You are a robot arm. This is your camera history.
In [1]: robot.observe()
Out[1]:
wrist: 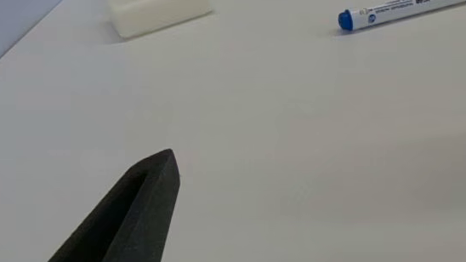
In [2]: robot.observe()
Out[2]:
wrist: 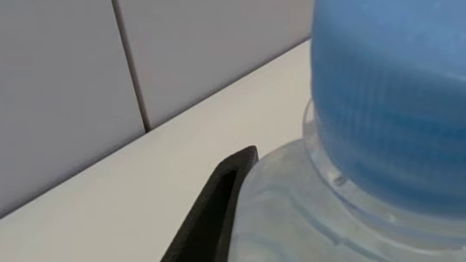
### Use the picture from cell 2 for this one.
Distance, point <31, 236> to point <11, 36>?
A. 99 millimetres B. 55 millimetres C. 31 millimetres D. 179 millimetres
A

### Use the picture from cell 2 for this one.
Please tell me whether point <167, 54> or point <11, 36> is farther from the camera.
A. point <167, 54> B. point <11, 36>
A

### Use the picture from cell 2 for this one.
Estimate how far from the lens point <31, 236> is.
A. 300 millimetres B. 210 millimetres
A

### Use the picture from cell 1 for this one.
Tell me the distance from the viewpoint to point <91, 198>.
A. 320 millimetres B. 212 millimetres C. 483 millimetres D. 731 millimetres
A

